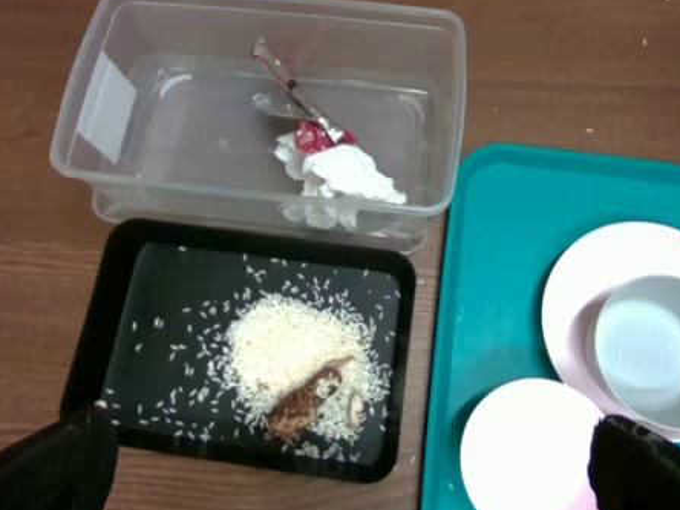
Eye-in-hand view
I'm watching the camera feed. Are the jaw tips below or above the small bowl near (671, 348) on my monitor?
The jaw tips appear below the small bowl near (671, 348) in the photo.
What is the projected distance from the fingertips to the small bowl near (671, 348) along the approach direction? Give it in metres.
Around 0.277 metres to go.
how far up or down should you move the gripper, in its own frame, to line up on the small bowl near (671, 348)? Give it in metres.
The up/down offset of the small bowl near (671, 348) from the tool axis, in the end effector's frame, is 0.184 metres down.
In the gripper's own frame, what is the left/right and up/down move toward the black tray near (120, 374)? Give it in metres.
In the gripper frame, pointing the fingers straight at the black tray near (120, 374) calls for a shift of 0.205 metres to the left and 0.208 metres down.
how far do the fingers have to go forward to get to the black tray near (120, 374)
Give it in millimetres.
That'd be 272 millimetres.
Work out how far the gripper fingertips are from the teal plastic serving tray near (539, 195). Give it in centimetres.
42.9 centimetres.
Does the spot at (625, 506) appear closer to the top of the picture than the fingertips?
No.
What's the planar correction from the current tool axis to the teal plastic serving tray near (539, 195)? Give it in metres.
Go 0.175 metres to the right and 0.082 metres down.
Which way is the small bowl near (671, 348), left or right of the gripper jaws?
Right!
